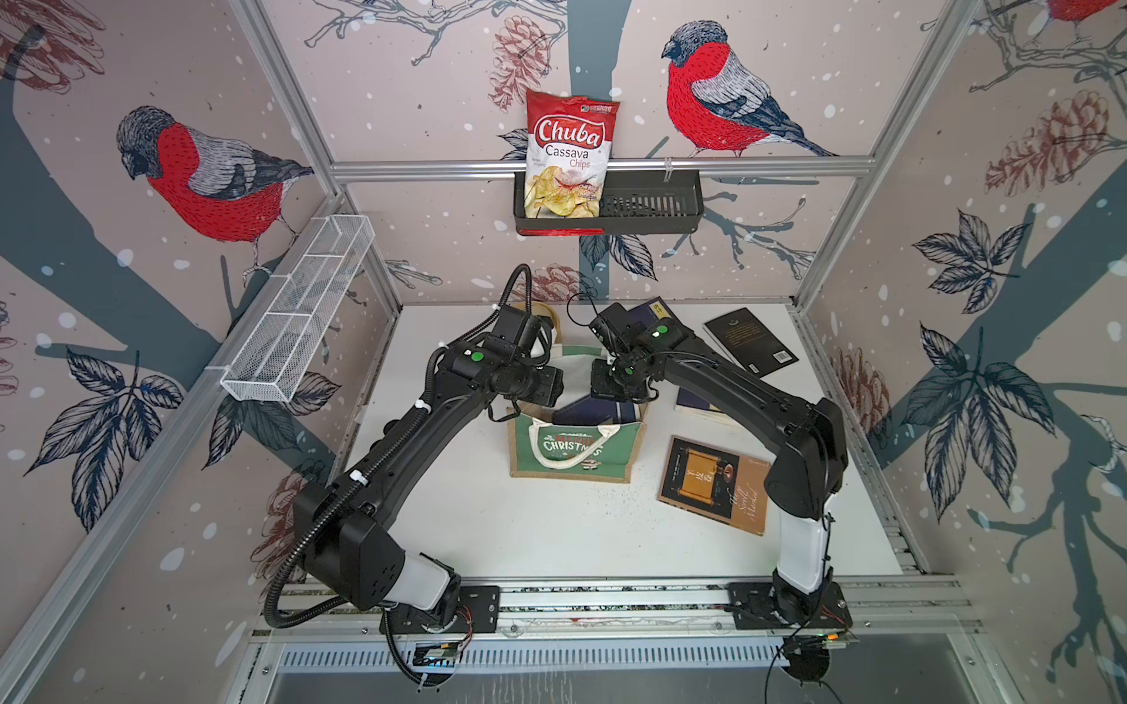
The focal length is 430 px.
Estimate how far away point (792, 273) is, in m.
1.21
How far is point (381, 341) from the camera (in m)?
1.21
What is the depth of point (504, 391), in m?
0.58
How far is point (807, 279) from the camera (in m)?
1.21
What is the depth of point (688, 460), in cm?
90.8
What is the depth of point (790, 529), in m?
0.58
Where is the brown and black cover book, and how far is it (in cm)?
(712, 481), 87.8 cm
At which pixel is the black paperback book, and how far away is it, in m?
(741, 328), 1.150 m
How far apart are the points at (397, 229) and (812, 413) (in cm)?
101.1
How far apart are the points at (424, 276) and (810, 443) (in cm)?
105.0
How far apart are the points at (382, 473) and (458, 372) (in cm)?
14.9
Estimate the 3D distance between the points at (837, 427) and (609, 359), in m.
0.35
